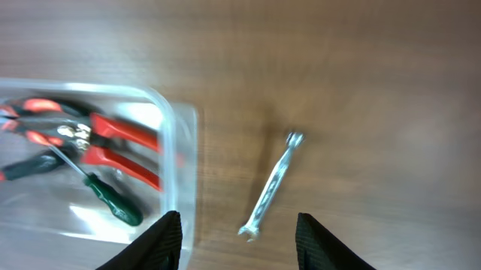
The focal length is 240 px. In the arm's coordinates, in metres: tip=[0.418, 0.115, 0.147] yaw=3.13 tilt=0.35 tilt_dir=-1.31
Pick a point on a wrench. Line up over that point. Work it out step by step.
Wrench: at (294, 141)
Going straight down, the gripper lands at: (253, 155)
Offset right in the image ≈ 0.040 m
Offset up in the image ≈ 0.014 m
Image right, in the arm's axes = (cos(yaw), sin(yaw)) = (cos(3.13), sin(3.13)) = (-1.000, 0.012)
Image up, in the arm's axes = (-sin(yaw), cos(yaw)) = (-0.012, -1.000)
Move = offset right * image right + offset up * image up = 0.040 * (-1.000, 0.012) + 0.014 * (-0.012, -1.000) = (-0.040, -0.014) m
Target = tip + move = (0.418, 0.115) + (-0.040, -0.014) = (0.378, 0.101) m
Distance to move = sqrt((-0.040)^2 + (-0.014)^2) = 0.042 m
Lined up before the move (within 0.02 m)? 0.042 >= 0.02, so no
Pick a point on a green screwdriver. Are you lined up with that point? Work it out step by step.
Green screwdriver: at (124, 209)
Going straight down, the gripper lands at: (253, 155)
Offset right in the image ≈ -0.133 m
Offset up in the image ≈ -0.061 m
Image right, in the arm's axes = (cos(yaw), sin(yaw)) = (cos(3.13), sin(3.13)) = (-1.000, 0.012)
Image up, in the arm's axes = (-sin(yaw), cos(yaw)) = (-0.012, -1.000)
Move = offset right * image right + offset up * image up = -0.133 * (-1.000, 0.012) + (-0.061) * (-0.012, -1.000) = (0.134, 0.059) m
Target = tip + move = (0.418, 0.115) + (0.134, 0.059) = (0.552, 0.174) m
Distance to move = sqrt(0.134^2 + 0.059^2) = 0.146 m
Lined up (within 0.02 m)? 0.146 >= 0.02, so no
